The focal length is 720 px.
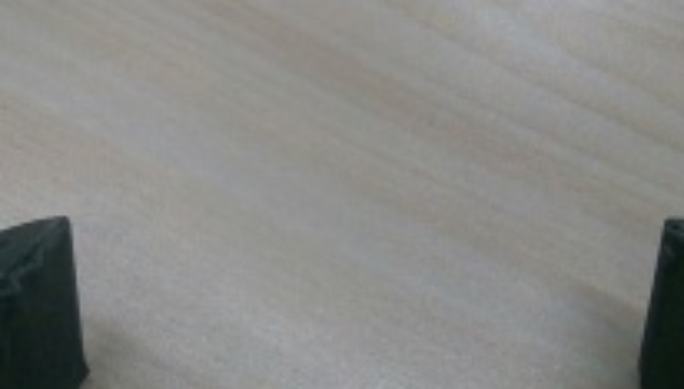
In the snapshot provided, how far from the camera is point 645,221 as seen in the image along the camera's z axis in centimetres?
12.2

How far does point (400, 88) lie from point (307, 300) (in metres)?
0.045

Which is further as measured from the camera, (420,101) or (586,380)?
(420,101)

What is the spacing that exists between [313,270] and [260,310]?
1.1cm

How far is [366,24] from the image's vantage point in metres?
0.140

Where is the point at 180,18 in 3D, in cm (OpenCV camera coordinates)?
(-3.1, -3.4, 13.8)

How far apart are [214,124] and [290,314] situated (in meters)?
0.037

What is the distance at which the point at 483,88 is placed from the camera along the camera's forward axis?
0.439 feet

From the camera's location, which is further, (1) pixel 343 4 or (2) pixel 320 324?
(1) pixel 343 4

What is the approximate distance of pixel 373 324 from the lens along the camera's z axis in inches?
4.34

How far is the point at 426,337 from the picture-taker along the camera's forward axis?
0.110 m

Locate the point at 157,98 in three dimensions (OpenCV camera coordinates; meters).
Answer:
(-0.033, -0.017, 0.128)

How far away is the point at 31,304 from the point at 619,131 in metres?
0.102

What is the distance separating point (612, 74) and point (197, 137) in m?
0.077

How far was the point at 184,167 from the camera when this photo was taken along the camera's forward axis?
0.399 feet

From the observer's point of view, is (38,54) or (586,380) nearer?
(586,380)

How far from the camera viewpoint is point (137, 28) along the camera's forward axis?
13.6cm

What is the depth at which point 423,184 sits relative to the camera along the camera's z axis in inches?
4.84

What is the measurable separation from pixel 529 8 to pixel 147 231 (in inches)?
3.35

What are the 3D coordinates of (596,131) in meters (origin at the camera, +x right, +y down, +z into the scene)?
(0.045, -0.011, 0.131)

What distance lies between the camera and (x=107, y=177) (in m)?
0.120
